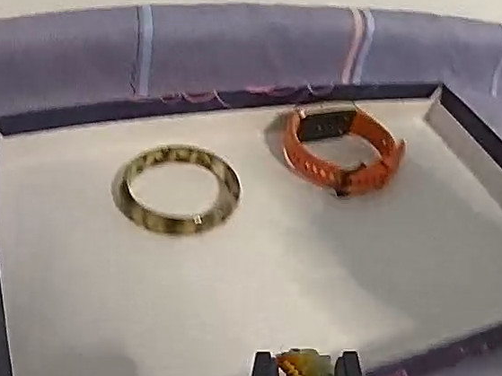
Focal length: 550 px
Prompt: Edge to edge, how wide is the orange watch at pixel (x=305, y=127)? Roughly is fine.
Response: Best guess: 0.07 m.

